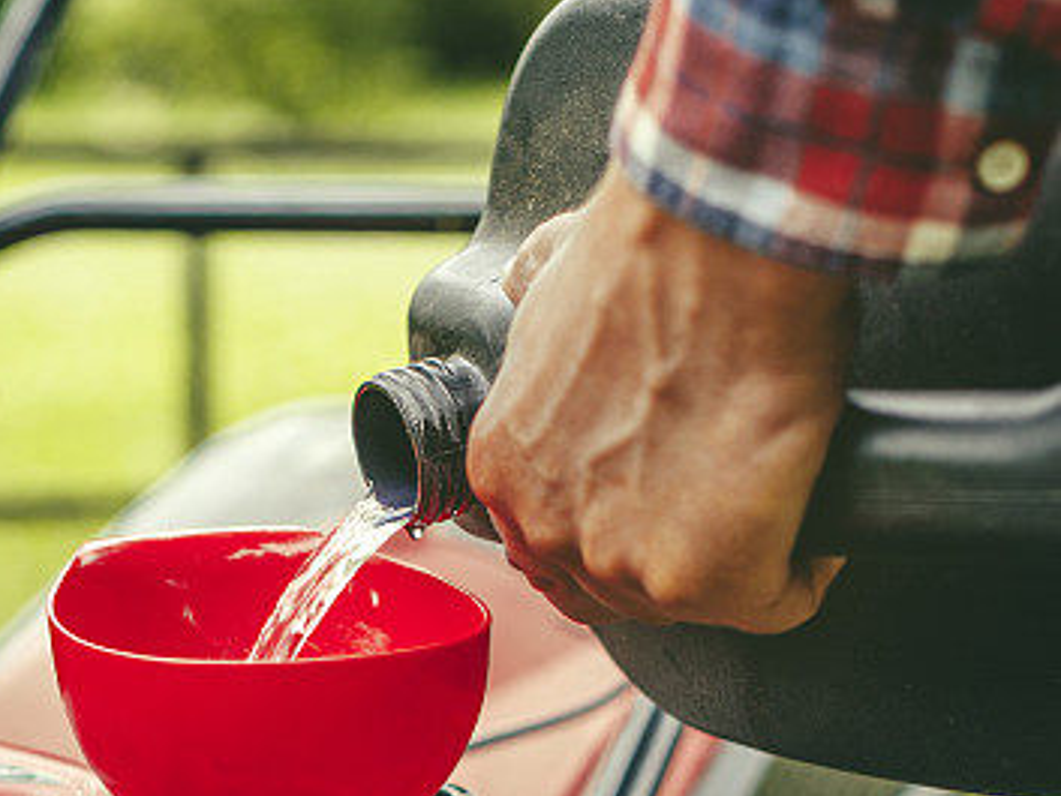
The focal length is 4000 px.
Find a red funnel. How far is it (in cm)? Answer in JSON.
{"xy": [262, 713], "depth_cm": 104.7}
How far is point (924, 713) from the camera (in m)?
1.097
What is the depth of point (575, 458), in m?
1.048
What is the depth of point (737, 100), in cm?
98.8
